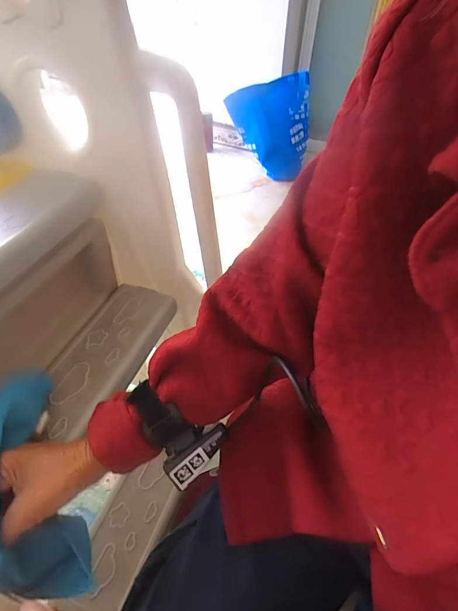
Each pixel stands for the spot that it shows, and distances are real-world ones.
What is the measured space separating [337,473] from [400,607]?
0.306 feet

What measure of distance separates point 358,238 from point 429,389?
0.089m

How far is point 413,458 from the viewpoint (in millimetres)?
192

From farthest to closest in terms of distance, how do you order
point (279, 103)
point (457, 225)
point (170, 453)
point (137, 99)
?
point (279, 103), point (137, 99), point (170, 453), point (457, 225)

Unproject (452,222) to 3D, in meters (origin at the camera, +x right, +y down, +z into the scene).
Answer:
(0.077, -0.029, 0.128)

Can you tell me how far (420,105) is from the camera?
151 mm

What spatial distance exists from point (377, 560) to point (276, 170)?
1649mm

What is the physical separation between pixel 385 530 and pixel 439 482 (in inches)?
1.69

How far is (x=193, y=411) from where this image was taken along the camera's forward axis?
0.331m

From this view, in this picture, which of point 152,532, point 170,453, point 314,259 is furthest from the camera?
point 152,532

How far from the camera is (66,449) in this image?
32.3 centimetres

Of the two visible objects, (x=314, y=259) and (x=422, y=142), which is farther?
(x=314, y=259)

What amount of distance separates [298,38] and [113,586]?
2105 mm

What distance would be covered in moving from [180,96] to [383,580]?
0.452m

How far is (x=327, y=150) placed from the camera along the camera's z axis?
229 millimetres

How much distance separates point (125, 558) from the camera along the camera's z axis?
473 millimetres

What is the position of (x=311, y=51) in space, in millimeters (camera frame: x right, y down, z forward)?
(409, -1269, 1857)

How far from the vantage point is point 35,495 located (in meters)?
0.296

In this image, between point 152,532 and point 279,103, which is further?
point 279,103

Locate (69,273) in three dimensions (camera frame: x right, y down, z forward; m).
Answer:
(-0.215, -0.044, 0.503)

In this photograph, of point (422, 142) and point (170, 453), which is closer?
point (422, 142)

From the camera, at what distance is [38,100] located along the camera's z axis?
43.7cm

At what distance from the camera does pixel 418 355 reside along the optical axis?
0.197 meters
